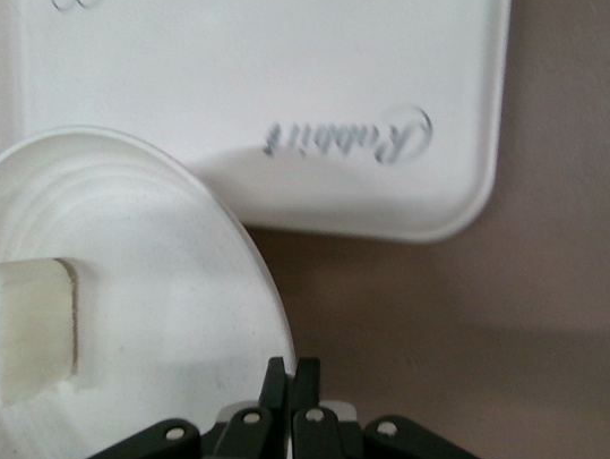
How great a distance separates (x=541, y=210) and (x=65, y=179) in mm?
208

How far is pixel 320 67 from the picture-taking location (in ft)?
0.706

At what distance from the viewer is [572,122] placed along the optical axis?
0.608ft

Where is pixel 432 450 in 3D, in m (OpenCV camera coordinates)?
(0.030, 0.051, 0.100)

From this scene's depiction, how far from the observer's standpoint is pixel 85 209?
19.2cm

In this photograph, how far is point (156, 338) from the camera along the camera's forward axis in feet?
0.623

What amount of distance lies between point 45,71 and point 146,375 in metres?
0.205

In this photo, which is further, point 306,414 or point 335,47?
point 335,47

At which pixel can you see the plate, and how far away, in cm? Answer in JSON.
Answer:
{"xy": [151, 289], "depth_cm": 18.8}

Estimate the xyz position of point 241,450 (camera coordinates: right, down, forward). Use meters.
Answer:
(-0.015, 0.052, 0.104)

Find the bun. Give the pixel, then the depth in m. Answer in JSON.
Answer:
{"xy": [15, 329], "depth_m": 0.182}

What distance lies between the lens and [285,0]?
218 mm

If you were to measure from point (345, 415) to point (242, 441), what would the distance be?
6.1 centimetres

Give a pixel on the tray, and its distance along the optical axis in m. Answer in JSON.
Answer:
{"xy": [251, 51], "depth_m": 0.227}

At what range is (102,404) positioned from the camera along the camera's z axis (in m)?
0.205

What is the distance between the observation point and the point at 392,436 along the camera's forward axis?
0.105 meters

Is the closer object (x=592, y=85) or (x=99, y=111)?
(x=592, y=85)

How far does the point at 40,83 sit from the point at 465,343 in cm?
29.6

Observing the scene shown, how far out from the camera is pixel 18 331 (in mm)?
183

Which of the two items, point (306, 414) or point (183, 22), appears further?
point (183, 22)
